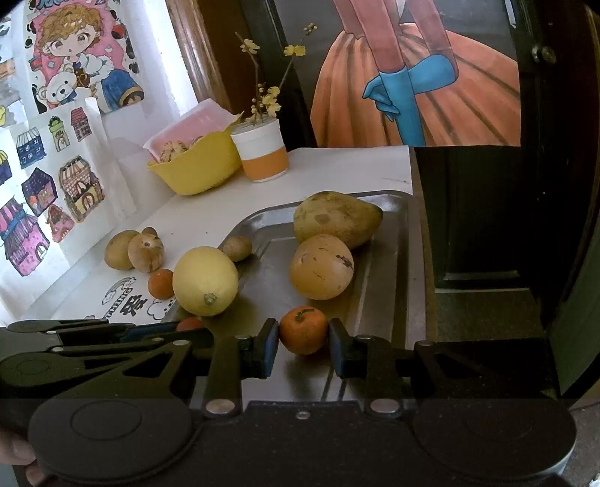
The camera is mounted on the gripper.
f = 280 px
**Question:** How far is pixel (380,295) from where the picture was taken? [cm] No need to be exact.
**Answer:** I'd estimate 19 centimetres.

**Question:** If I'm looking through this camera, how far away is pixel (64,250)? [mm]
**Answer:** It's roughly 326 millimetres from the lens.

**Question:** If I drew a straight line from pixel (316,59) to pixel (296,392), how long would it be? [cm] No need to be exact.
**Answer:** That's roughly 75 centimetres.

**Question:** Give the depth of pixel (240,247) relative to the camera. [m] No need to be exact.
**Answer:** It's roughly 0.27 metres from the lens.

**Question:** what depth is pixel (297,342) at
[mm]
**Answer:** Looks like 137 millimetres.

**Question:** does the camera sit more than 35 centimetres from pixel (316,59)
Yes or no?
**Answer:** yes

